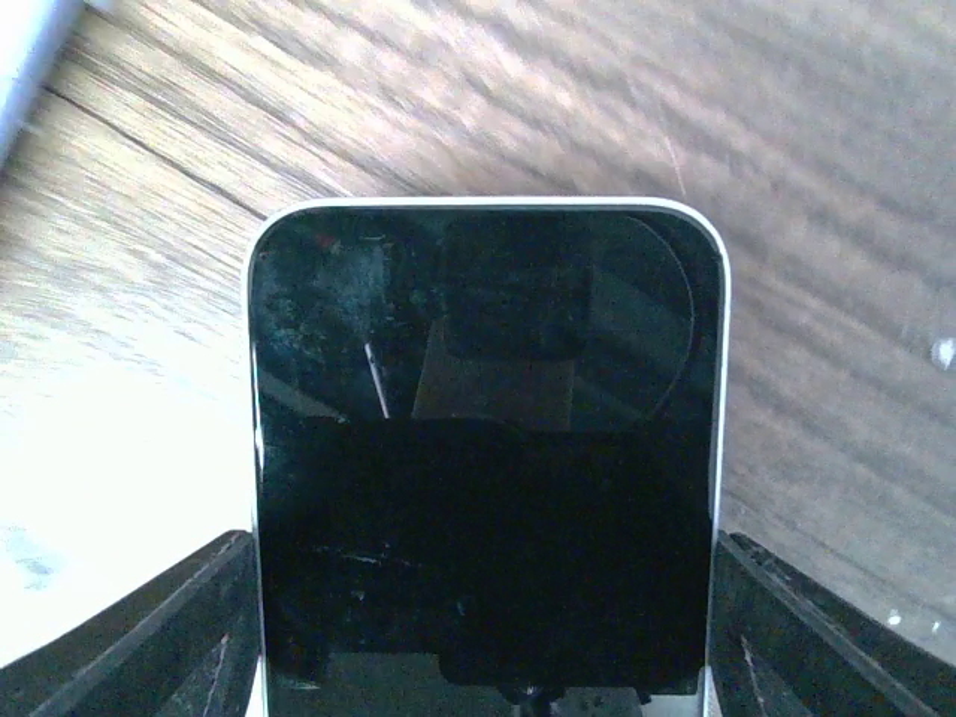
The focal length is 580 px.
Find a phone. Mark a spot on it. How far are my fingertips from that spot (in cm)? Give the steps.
Where the fingertips would meet: pixel (484, 568), depth ≈ 9.5 cm
Phone: pixel (489, 377), depth ≈ 8.4 cm
Forward = object depth - fingertip depth = 8.4 - 9.5 = -1.1 cm
Right of the fingertips ≈ 0.0 cm
Down from the fingertips ≈ -3.2 cm
Total distance = √(forward² + right² + down²) = √((-1.1)² + 0.0² + (-3.2)²) = 3.4 cm
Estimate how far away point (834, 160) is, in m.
0.120
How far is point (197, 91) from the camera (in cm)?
12.1
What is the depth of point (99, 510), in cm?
12.5
